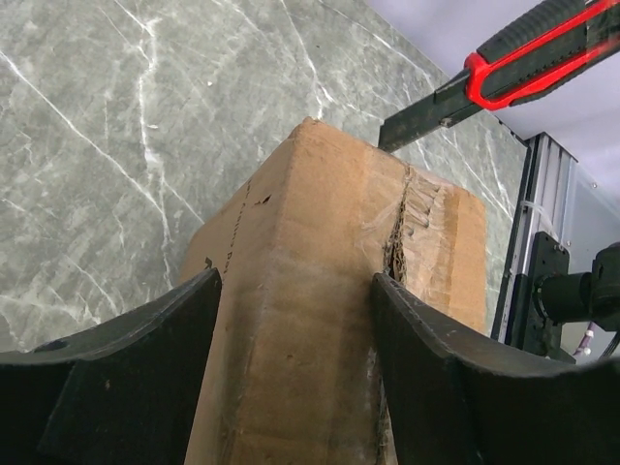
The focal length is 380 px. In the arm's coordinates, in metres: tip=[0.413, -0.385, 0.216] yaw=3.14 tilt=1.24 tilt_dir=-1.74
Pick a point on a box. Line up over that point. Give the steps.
Box: at (332, 212)
Going straight down, the gripper lands at: (293, 279)
Error right in the image ≈ 0.007 m
Error up in the image ≈ 0.023 m
Image right, in the arm's axes = (cos(yaw), sin(yaw)) = (cos(3.14), sin(3.14)) = (-1.000, 0.002)
Image up, in the arm's axes = (-sin(yaw), cos(yaw)) = (-0.002, -1.000)
Move = error right · image right + error up · image up = 0.007 · (-1.000, 0.002) + 0.023 · (-0.002, -1.000) = (-0.007, -0.023) m
New position = tip + move = (0.413, -0.385) + (-0.007, -0.023) = (0.406, -0.408) m
Length of the move = √((-0.007)² + (-0.023)²) = 0.024 m
Lined up already (within 0.02 m)? 0.024 ≥ 0.02, so no
